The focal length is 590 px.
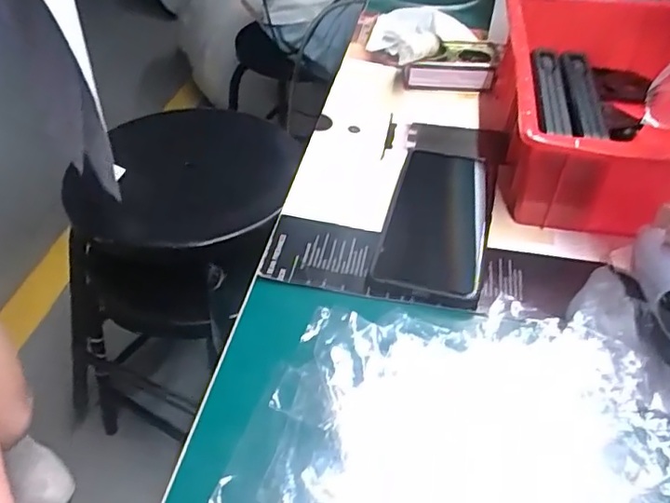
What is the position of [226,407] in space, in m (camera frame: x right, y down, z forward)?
(-0.062, 0.089, 0.337)

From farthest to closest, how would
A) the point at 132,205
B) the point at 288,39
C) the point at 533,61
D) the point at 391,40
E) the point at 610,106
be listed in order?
the point at 288,39, the point at 132,205, the point at 391,40, the point at 610,106, the point at 533,61

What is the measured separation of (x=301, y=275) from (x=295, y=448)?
130 mm

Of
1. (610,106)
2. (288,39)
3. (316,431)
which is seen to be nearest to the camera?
(316,431)

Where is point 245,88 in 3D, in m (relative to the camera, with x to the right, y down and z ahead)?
(-0.202, -0.368, 1.327)

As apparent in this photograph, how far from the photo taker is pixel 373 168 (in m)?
0.55

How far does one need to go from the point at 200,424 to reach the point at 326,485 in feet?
0.26

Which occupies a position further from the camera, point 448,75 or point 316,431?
point 448,75

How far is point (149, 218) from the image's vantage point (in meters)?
0.69

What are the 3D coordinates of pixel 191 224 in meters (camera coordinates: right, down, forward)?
(-0.166, -0.032, 0.679)

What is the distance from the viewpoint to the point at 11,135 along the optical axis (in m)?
0.81

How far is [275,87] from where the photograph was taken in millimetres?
1188

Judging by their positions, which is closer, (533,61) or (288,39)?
(533,61)

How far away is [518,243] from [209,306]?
16.14 inches

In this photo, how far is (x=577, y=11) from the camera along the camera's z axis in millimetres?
498

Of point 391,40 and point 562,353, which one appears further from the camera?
point 391,40

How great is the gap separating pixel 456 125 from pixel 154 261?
0.37m

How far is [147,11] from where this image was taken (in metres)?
1.80

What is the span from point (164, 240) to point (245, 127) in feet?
0.62

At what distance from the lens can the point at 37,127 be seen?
787 millimetres

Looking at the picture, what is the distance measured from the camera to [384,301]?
1.276 feet

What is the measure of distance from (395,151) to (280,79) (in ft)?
2.36

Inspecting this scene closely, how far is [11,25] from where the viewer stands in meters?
0.62
